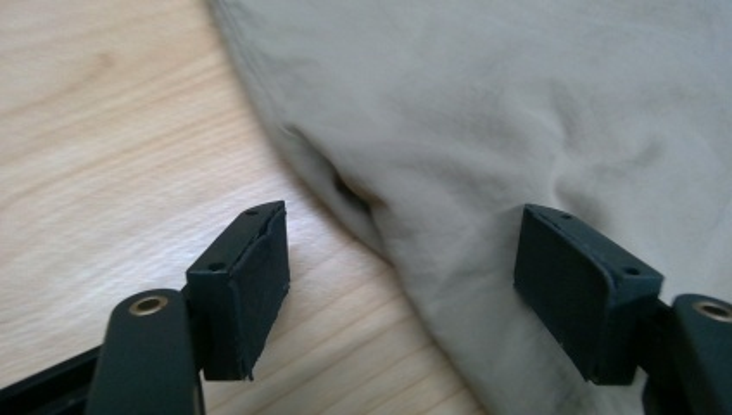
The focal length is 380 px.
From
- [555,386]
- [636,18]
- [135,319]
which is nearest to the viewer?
[135,319]

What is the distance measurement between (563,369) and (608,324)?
0.03m

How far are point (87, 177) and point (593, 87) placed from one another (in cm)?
17.3

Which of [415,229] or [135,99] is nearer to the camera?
[415,229]

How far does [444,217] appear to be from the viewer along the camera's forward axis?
0.10 m

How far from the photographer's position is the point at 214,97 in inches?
5.12

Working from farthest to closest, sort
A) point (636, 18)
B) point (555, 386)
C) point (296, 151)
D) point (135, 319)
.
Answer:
1. point (636, 18)
2. point (296, 151)
3. point (555, 386)
4. point (135, 319)

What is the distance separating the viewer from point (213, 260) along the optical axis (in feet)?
0.22

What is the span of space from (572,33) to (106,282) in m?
0.19

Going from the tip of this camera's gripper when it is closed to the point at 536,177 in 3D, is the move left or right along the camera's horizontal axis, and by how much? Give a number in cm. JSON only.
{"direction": "right", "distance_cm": 3.8}

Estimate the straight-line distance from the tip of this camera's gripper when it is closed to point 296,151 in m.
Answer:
0.04

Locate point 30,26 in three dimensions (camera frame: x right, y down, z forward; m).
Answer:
(-0.121, -0.065, 0.134)

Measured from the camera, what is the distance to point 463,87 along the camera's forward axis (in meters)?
0.12

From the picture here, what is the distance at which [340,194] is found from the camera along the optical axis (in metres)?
0.10

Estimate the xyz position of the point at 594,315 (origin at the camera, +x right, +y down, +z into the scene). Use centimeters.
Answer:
(4.3, 2.0, 6.9)

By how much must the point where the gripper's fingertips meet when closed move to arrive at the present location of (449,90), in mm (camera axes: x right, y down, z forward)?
(18, -46, 11)

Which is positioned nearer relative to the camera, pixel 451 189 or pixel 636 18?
pixel 451 189

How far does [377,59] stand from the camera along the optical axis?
12.9 centimetres

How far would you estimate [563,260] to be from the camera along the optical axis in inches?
3.10

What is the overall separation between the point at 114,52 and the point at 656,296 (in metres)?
0.17

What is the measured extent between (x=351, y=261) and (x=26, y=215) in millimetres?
95

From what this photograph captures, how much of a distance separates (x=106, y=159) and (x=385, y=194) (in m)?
0.09

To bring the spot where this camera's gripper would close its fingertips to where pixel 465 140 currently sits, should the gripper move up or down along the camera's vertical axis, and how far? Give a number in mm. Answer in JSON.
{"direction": "up", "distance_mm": 27}

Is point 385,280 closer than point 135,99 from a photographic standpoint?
Yes

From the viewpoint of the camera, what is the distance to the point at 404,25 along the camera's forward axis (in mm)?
140

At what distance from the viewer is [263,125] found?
127 mm

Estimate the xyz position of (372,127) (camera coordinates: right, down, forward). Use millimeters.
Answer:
(2, -24, 110)
